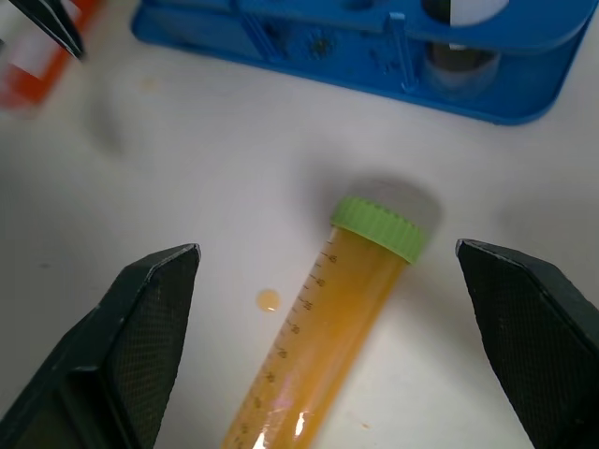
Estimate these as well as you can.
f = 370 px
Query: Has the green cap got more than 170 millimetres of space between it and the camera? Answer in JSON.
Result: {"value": false}
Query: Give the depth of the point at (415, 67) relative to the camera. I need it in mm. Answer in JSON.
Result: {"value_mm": 151}
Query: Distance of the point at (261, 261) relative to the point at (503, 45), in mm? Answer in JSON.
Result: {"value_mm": 126}
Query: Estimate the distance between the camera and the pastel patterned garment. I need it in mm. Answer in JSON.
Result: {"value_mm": null}
